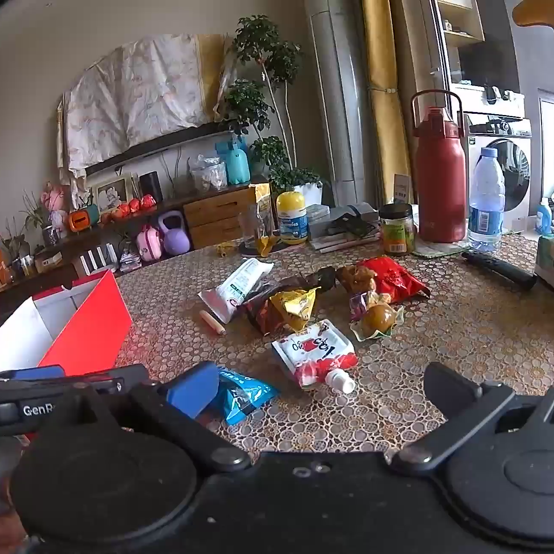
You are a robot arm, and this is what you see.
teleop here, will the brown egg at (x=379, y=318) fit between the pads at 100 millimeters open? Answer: Yes
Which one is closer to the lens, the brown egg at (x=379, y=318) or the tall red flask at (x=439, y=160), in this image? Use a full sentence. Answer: Depth-wise, of the brown egg at (x=379, y=318) and the tall red flask at (x=439, y=160), the nearer is the brown egg.
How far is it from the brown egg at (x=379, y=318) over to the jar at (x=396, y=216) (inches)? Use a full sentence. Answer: The brown egg at (x=379, y=318) and the jar at (x=396, y=216) are 9.6 inches apart.
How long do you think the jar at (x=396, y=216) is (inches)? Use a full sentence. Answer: The maximum extent of the jar at (x=396, y=216) is roughly 3.6 inches.
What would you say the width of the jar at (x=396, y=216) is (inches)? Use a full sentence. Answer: The real width of the jar at (x=396, y=216) is roughly 2.3 inches.
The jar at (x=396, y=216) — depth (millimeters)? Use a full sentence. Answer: The jar at (x=396, y=216) sits 535 millimeters from the camera.
